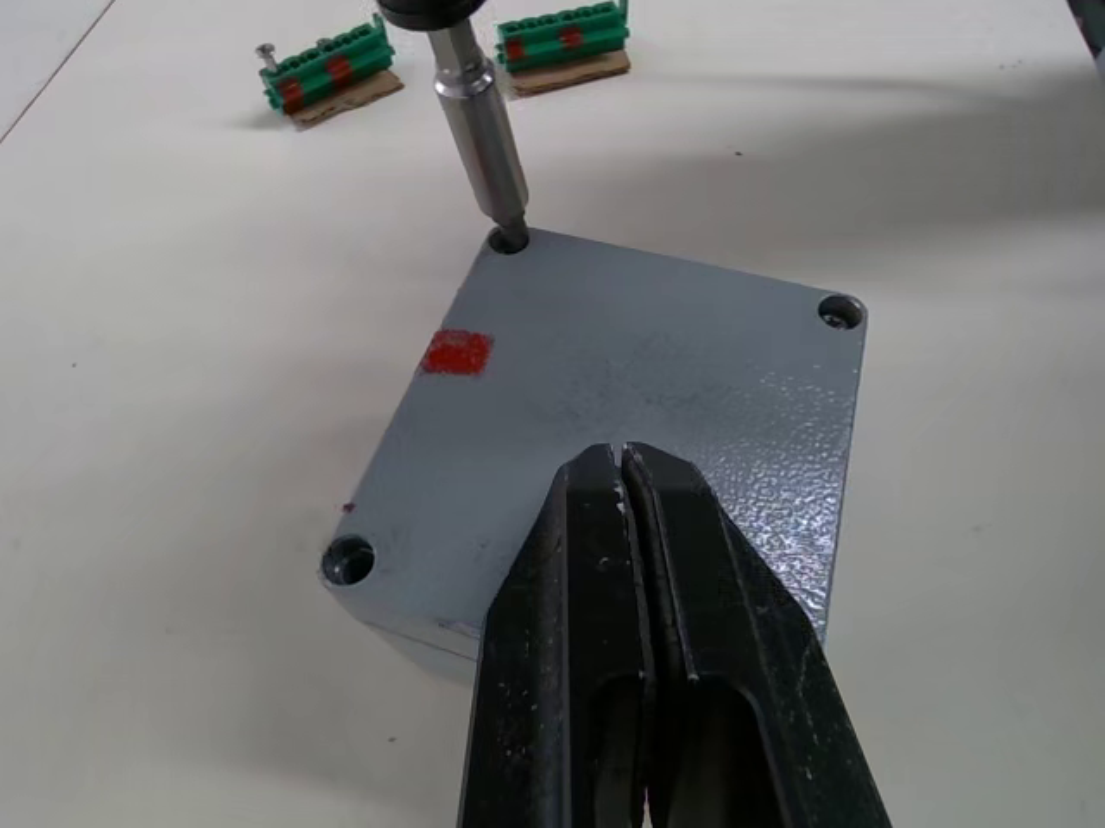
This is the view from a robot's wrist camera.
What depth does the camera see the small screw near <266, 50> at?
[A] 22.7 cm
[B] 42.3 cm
A
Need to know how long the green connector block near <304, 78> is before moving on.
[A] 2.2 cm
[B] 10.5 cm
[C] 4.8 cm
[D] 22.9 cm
C
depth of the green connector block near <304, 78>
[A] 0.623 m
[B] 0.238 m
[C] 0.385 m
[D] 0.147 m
B
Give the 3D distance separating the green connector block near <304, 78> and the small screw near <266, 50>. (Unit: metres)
0.015 m
